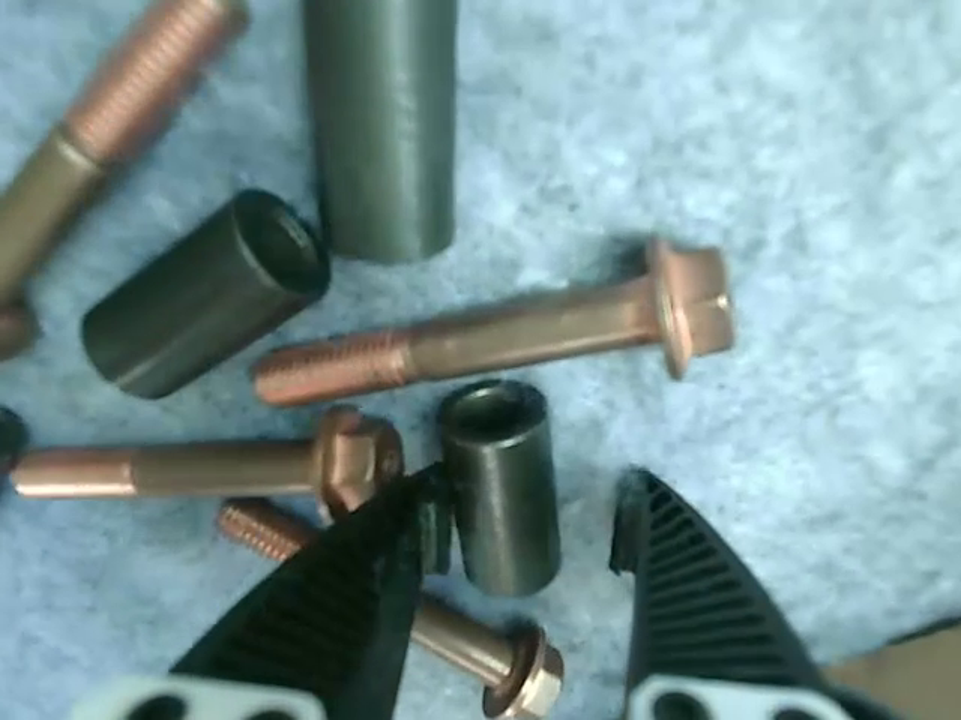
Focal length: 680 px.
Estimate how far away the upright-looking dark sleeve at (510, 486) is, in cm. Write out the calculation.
True size ≈ 1.6 cm
Edges: (453, 492), (555, 483)
Apparent size = sqrt((555 - 453)^2 + (492 - 483)^2) = 102 px
Depth = focal length * true size / apparent size = 680 * 1.6 / 102 = 10.7 cm
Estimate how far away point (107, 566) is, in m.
0.15
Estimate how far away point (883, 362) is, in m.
0.10
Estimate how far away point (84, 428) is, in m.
0.13
